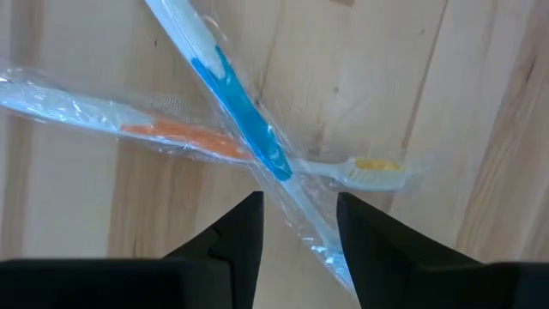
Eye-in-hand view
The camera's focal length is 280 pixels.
What is the fingertip distance to the blue handle near 226,87 in cm? Answer: 5.5
